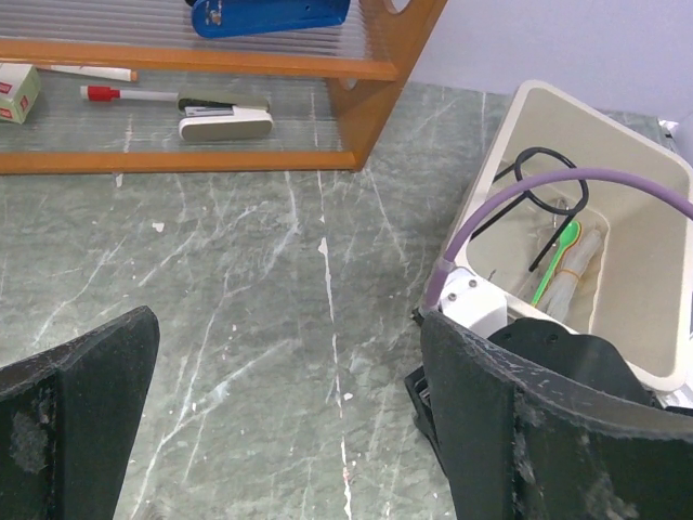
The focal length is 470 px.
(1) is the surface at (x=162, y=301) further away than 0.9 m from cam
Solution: No
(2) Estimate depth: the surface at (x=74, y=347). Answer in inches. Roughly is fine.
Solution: The camera is 4 in from the surface at (x=74, y=347).
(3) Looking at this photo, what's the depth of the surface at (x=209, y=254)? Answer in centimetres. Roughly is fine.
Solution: About 48 cm from the camera.
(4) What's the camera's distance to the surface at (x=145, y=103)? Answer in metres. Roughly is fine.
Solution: 0.54 m, roughly.
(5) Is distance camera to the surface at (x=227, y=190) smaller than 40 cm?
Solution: No
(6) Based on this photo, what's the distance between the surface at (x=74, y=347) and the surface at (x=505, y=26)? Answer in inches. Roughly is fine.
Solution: About 27 in.
